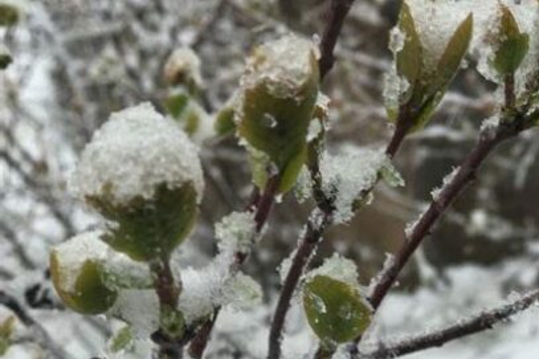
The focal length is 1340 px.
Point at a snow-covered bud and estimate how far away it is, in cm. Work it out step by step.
Location: (280, 102)
Opposite edges: (280, 188), (284, 36)
Size in the image = √((284 − 280)² + (188 − 36)²) = 152 px
Actual size ≈ 2.2 cm
Depth = focal length × actual size ÷ size in the image = 1340 × 2.2 ÷ 152 = 19.4 cm
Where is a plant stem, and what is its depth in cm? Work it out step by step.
Location: (239, 260)
Opposite edges: (192, 358), (278, 174)
Size in the image = √((278 − 192)² + (358 − 174)²) = 203 px
Actual size ≈ 3.3 cm
Depth = focal length × actual size ÷ size in the image = 1340 × 3.3 ÷ 203 = 21.8 cm
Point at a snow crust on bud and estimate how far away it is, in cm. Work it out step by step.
Location: (137, 158)
Opposite edges: (76, 170), (196, 149)
Size in the image = √((196 − 76)² + (170 − 149)²) = 122 px
Actual size ≈ 1.7 cm
Depth = focal length × actual size ÷ size in the image = 1340 × 1.7 ÷ 122 = 18.7 cm
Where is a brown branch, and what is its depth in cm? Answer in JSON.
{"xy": [506, 310], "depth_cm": 23.2}
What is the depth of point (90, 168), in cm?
18.8
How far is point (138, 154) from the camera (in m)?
0.186
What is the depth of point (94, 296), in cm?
21.6
